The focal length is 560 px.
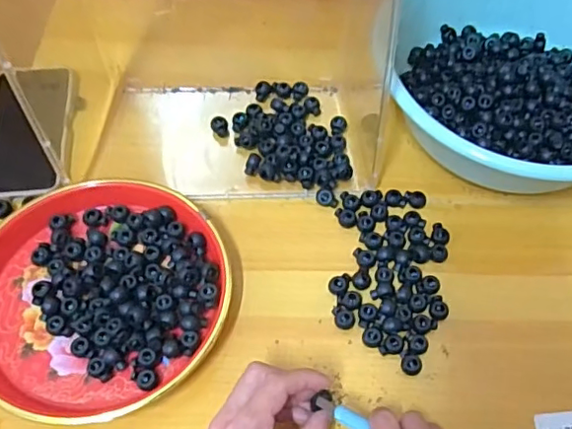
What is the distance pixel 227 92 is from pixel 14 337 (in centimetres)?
32.3

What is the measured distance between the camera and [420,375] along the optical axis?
1.512ft

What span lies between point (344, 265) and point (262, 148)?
14.9cm

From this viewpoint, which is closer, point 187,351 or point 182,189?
point 187,351

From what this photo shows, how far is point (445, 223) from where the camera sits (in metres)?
0.538

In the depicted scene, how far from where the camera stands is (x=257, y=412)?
0.375 metres

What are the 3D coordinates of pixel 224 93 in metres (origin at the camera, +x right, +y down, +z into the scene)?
(-0.065, -0.131, 0.636)

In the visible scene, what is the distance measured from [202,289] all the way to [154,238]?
7.4 centimetres

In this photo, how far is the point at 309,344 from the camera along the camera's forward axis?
1.580ft

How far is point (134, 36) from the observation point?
68.0 cm

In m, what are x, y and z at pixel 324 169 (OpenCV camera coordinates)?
(0.040, -0.044, 0.558)

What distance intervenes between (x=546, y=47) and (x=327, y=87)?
0.853ft

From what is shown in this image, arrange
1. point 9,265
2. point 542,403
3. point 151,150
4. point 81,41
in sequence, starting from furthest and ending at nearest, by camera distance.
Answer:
point 81,41 → point 151,150 → point 9,265 → point 542,403

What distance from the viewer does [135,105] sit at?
0.627 metres

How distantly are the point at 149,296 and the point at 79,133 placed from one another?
21.1 cm

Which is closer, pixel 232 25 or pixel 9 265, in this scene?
pixel 9 265

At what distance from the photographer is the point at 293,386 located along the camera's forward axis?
39.2 cm

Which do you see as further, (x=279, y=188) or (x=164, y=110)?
(x=164, y=110)

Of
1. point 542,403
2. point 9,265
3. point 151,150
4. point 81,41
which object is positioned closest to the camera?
point 542,403

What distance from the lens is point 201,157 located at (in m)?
0.591

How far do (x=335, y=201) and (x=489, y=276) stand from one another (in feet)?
0.539

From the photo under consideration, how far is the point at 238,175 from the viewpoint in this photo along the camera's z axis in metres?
0.581

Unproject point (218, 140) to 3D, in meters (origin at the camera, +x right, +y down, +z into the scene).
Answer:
(-0.068, -0.076, 0.601)
